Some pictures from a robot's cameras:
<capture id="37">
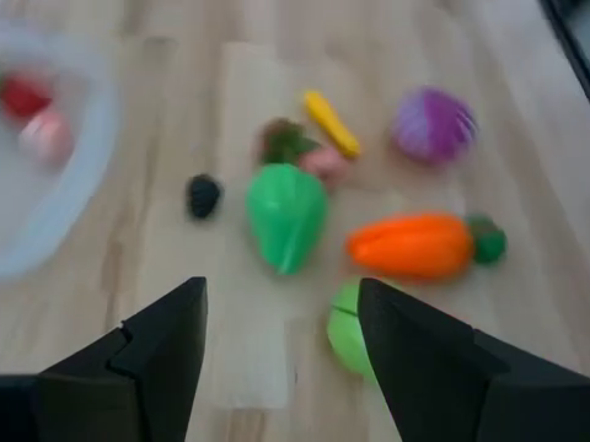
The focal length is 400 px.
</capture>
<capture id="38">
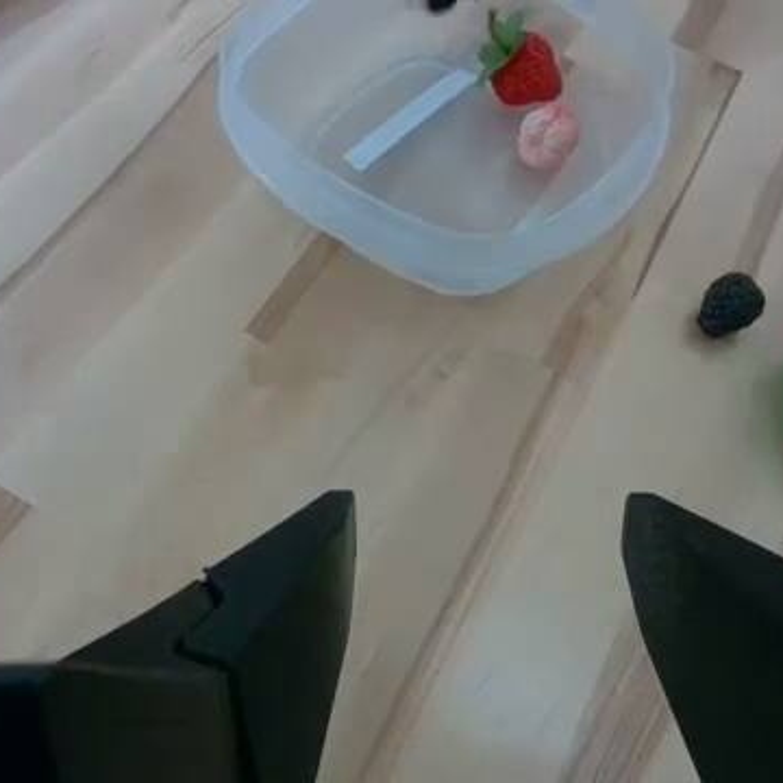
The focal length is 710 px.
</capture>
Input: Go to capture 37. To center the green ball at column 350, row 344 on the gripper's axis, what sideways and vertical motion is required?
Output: 4.2 centimeters right, 7.0 centimeters down
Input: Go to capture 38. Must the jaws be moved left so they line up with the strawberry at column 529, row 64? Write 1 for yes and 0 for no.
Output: 0
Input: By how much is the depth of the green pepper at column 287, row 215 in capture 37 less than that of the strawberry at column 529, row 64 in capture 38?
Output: 9.2 centimeters
